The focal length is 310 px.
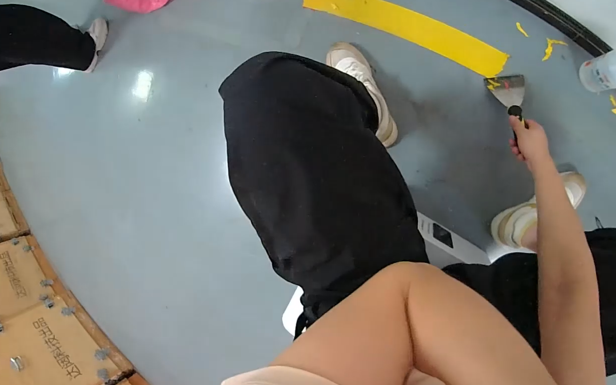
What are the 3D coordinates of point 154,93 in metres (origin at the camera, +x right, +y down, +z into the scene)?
(-0.542, -0.355, 0.947)

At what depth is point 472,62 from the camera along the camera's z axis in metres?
0.561

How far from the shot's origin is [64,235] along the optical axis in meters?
1.503

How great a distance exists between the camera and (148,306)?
1234 mm

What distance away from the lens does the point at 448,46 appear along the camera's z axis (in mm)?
576

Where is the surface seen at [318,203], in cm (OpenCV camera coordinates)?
(0.9, 1.0, 27.5)

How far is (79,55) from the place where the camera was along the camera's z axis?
3.246ft

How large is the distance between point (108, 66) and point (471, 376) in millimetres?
1519

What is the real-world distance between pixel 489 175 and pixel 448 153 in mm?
108

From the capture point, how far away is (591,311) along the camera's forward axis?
0.650 ft

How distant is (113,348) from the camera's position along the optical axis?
1452 millimetres

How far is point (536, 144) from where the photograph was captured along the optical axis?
15.79 inches

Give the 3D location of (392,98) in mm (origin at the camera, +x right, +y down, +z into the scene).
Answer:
(186, -210, 640)

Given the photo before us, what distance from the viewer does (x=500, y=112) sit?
557 millimetres

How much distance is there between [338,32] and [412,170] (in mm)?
369

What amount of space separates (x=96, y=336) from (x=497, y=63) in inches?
91.09

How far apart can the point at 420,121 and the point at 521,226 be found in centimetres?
31.2
